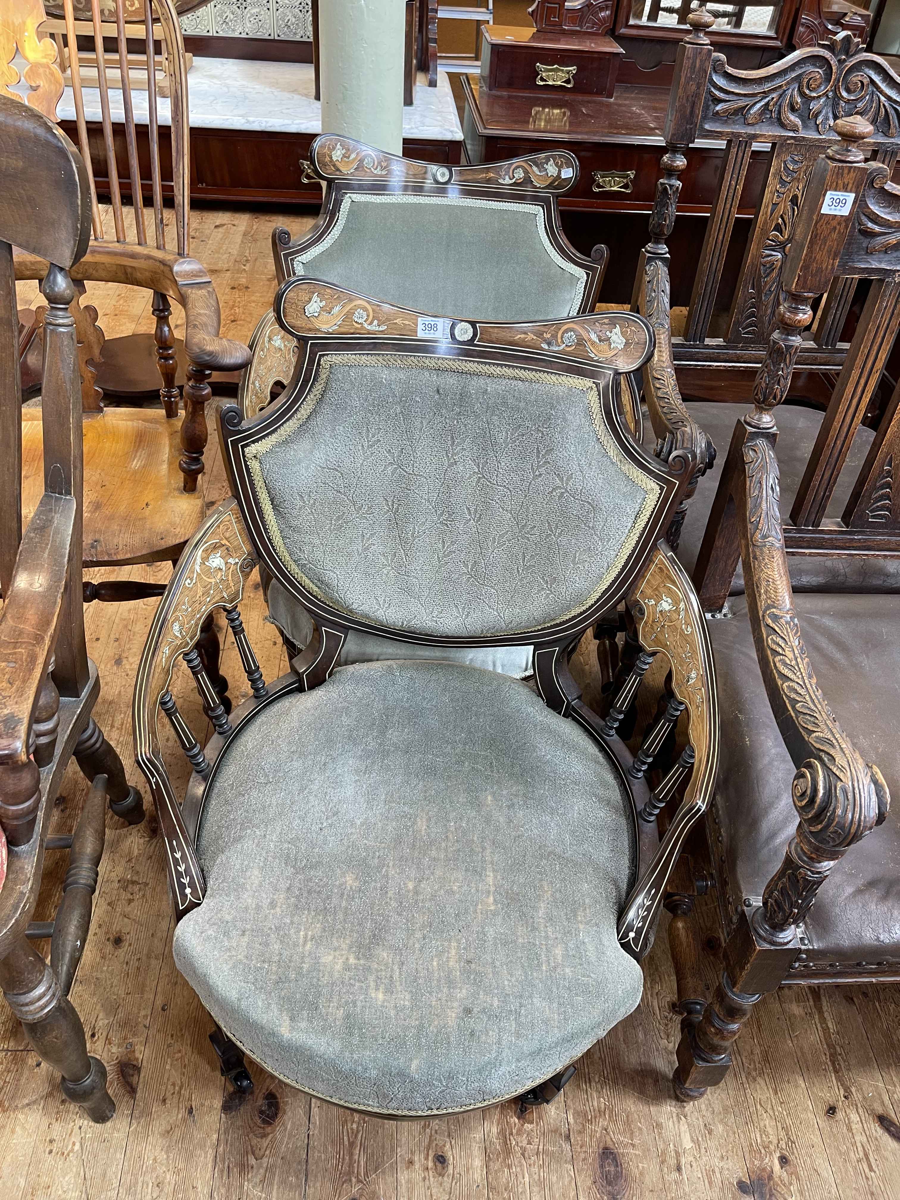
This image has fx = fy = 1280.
The distance from the camera to the chair armrest near column 796, row 700 comes out to 138 cm.
The distance from the camera to the velvet seat cushion near column 412, row 888 comes out to 138 cm.
Between the point at column 60, row 199 and the point at column 353, row 711, the one lying at greater depth is the point at column 353, row 711.
Judging by eye, the point at column 674, row 604 is 152 cm from the camera.
The straight-line distance between the chair armrest near column 796, row 700 and the velvet seat cushion near column 412, row 888 is 46 cm.
The Euclidean distance from the point at column 810, row 241 to the point at column 353, row 711 measures 78 cm.
The depth of the point at column 810, row 241 is 148 cm.
